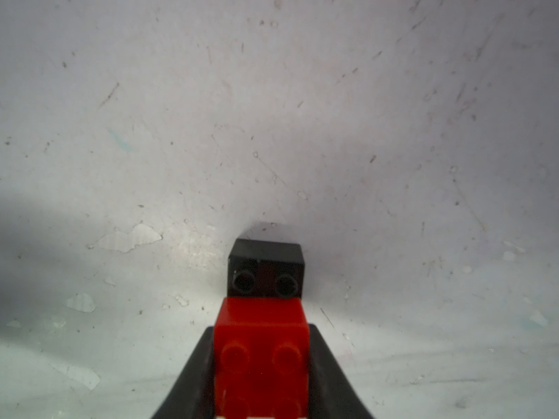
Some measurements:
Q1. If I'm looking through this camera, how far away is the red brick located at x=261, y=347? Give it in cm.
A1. Approximately 7.9cm

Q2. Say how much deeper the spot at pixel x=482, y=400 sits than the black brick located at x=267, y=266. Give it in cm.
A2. Approximately 4.2cm

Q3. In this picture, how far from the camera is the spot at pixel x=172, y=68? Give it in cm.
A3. Approximately 9.5cm

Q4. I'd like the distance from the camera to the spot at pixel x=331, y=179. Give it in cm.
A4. Approximately 10.8cm

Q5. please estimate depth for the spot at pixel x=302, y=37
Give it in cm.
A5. Approximately 9.4cm

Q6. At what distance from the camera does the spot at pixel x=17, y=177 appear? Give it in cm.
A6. Approximately 10.3cm

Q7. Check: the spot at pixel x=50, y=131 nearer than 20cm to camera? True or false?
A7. True

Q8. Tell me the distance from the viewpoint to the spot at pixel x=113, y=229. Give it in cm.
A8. Approximately 11.0cm

